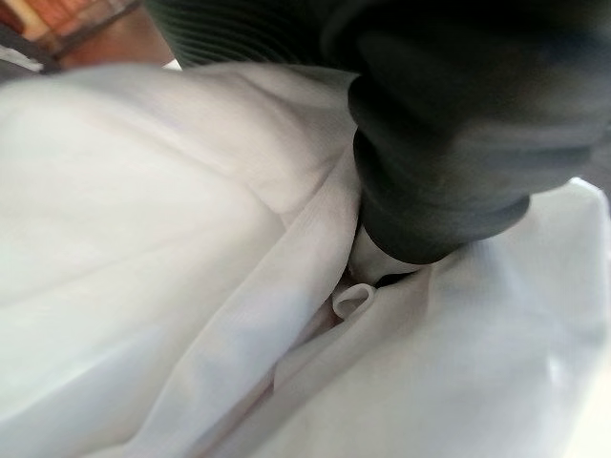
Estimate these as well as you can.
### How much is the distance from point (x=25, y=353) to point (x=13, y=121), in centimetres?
7.6 centimetres

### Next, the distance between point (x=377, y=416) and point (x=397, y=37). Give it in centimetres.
8.7 centimetres

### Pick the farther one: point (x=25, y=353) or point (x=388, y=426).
Point (x=25, y=353)

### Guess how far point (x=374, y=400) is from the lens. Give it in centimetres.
8.0 centimetres

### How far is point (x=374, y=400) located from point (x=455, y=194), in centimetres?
5.8 centimetres

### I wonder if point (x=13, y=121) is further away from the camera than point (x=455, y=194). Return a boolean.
True

